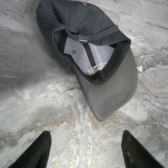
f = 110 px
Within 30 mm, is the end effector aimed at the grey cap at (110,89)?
Nope.

